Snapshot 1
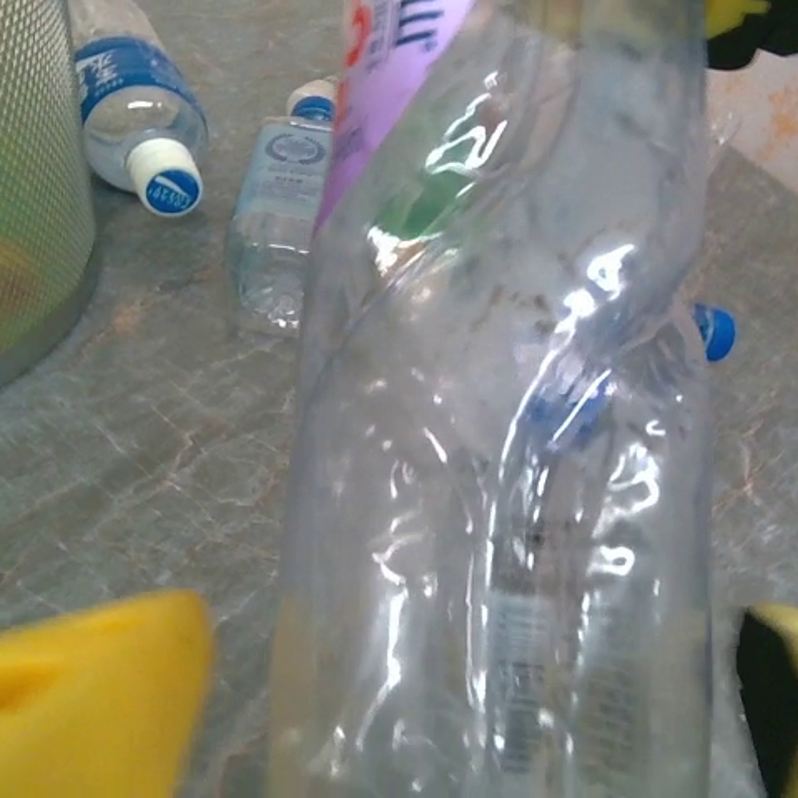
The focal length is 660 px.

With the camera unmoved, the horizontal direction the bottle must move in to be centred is right.
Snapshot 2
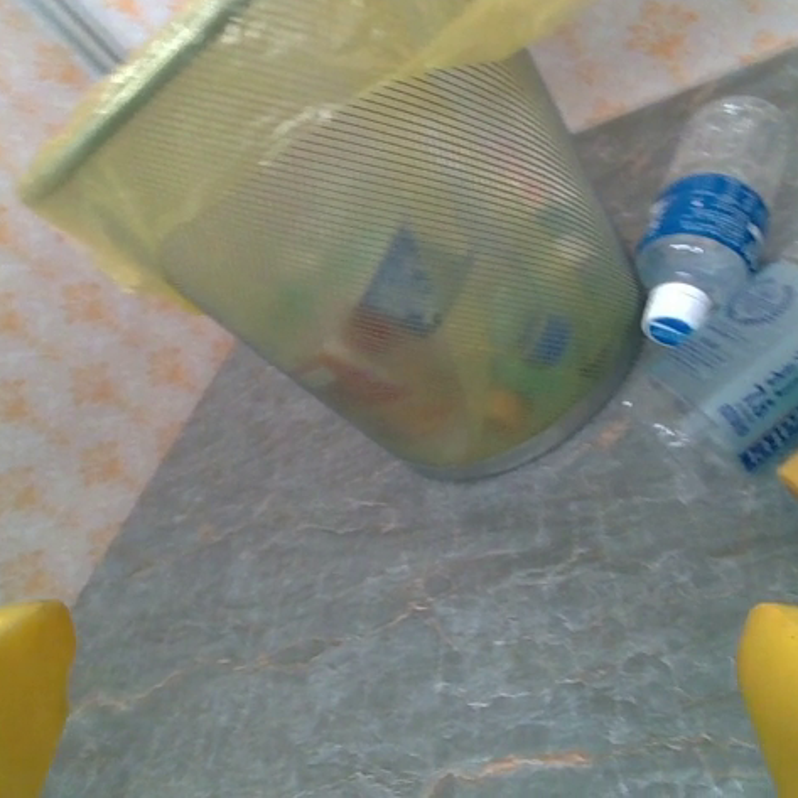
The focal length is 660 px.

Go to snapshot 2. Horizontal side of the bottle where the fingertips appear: left
